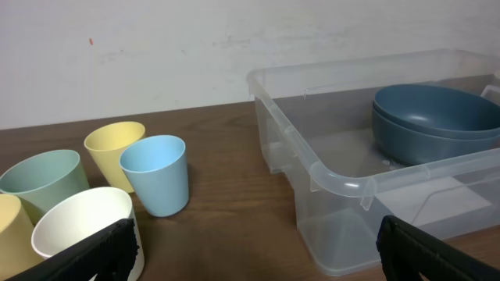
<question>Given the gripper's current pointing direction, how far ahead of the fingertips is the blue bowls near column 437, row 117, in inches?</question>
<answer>12.5 inches.</answer>
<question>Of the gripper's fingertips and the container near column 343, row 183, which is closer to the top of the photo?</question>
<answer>The container near column 343, row 183.</answer>
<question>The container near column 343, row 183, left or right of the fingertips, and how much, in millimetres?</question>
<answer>Right by 61 millimetres.</answer>
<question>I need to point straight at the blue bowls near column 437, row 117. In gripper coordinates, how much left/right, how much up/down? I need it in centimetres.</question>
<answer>Right by 30.4 centimetres, down by 7.4 centimetres.</answer>
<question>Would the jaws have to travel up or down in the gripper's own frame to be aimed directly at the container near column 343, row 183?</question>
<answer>Down.</answer>
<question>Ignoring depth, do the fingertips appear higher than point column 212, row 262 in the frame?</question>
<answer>Yes.</answer>
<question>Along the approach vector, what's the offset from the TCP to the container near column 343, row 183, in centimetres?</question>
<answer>6.6 centimetres.</answer>
